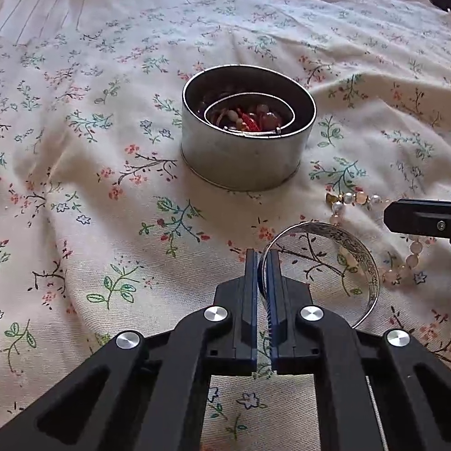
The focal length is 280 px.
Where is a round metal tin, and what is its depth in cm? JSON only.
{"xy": [245, 159], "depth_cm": 17.8}
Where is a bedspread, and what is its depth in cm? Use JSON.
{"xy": [29, 163], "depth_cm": 19.8}
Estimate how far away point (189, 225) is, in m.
0.17
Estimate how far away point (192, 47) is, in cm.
29.9
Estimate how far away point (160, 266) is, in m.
0.15
